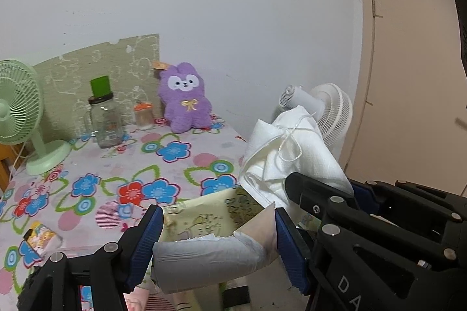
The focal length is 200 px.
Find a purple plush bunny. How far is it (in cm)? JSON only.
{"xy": [181, 87], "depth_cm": 52.4}
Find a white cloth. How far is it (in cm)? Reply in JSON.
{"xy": [290, 145], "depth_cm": 11.8}
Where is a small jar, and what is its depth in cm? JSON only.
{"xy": [144, 113], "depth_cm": 53.6}
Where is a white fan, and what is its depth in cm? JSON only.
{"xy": [331, 106], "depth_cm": 60.6}
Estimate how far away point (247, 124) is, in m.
0.797
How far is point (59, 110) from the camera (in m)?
0.487
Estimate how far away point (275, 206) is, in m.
0.113
